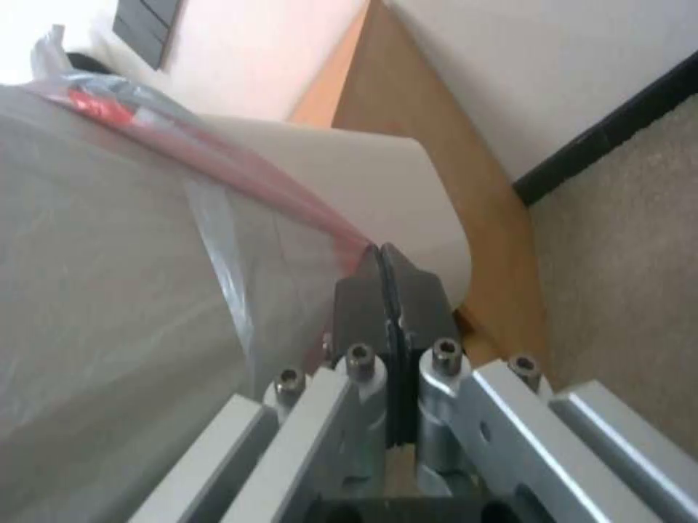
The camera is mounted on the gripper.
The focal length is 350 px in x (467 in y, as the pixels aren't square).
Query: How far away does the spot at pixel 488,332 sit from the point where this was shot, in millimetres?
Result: Around 452 mm
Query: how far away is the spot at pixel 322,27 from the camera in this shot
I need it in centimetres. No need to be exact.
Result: Around 60 cm
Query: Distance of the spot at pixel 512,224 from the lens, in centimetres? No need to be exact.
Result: Around 63 cm
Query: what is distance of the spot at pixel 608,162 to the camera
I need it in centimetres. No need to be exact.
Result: Around 62 cm
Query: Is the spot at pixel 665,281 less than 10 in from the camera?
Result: No
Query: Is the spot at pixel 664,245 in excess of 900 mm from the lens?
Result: No
